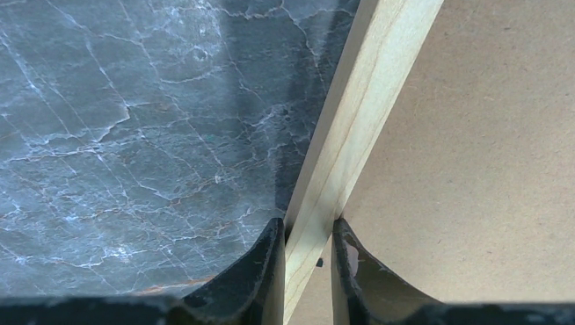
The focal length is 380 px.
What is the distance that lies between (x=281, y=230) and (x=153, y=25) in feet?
0.235

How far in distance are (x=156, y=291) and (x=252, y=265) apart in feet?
0.378

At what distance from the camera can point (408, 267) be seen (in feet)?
0.570

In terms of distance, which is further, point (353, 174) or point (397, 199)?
point (397, 199)

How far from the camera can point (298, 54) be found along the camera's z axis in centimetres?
11.1

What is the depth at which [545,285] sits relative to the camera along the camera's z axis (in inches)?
7.26

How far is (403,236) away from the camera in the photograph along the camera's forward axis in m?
0.160

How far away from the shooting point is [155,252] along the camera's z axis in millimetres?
168

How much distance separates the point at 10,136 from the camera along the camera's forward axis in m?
0.128

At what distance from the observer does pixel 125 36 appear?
107 mm

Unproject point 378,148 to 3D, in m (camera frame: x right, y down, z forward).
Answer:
(0.032, -0.005, 0.131)

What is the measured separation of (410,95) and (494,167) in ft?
0.156

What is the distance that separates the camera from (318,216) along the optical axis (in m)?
0.132

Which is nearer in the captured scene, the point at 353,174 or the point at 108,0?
the point at 108,0

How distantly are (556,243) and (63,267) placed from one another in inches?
8.78

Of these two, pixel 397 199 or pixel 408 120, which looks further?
pixel 397 199

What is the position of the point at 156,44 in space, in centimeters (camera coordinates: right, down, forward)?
(-3.6, -3.3, 10.9)

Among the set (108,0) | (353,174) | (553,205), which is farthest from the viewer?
(553,205)

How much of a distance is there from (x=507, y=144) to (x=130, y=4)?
0.126 meters

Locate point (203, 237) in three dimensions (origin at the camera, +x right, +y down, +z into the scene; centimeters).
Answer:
(-3.5, 3.2, 16.3)

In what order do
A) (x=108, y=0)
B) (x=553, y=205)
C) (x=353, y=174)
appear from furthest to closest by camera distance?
1. (x=553, y=205)
2. (x=353, y=174)
3. (x=108, y=0)

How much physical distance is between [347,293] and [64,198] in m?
0.118

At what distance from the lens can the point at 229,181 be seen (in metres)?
0.142
